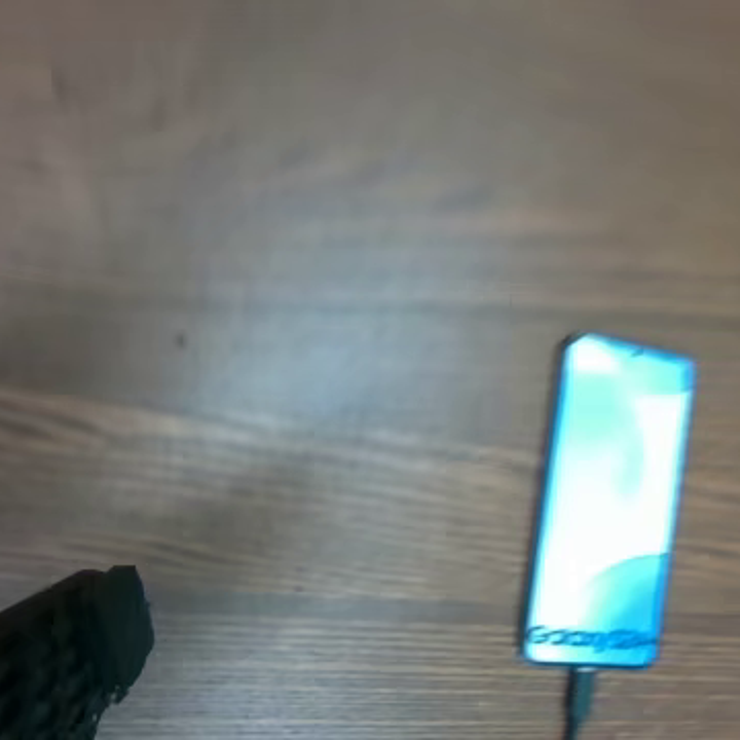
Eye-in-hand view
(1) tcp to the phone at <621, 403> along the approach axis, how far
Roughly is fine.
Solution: About 221 mm
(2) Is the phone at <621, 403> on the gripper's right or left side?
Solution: Right
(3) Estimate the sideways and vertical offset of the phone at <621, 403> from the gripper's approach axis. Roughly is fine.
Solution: Right: 87 mm, then down: 88 mm
